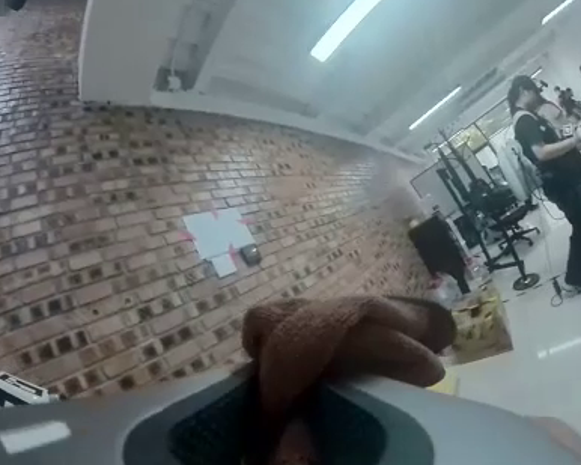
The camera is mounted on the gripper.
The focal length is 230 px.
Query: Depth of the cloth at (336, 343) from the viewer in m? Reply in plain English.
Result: Depth: 0.08 m.
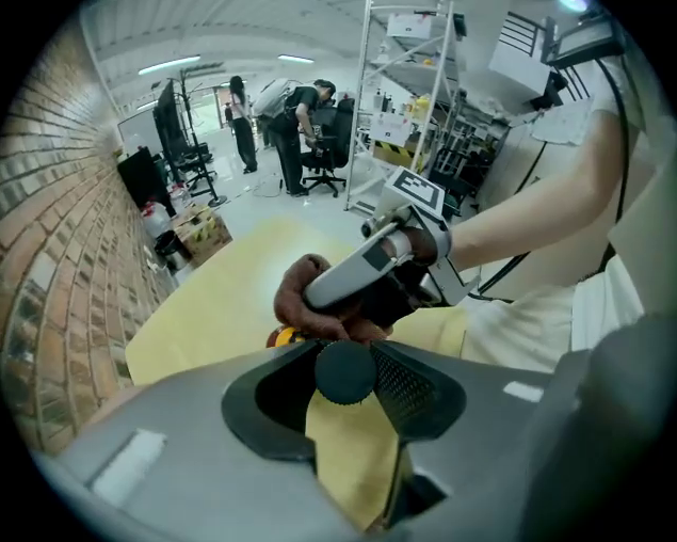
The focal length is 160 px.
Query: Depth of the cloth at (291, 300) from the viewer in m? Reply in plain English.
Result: Depth: 0.12 m.
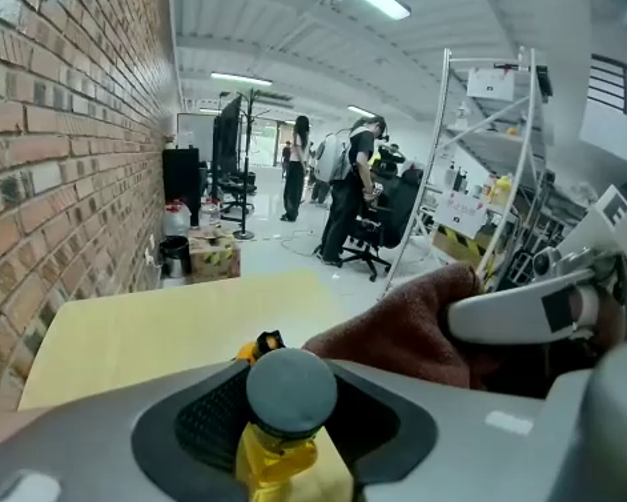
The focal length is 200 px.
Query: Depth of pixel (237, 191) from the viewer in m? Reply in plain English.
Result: Depth: 2.93 m.
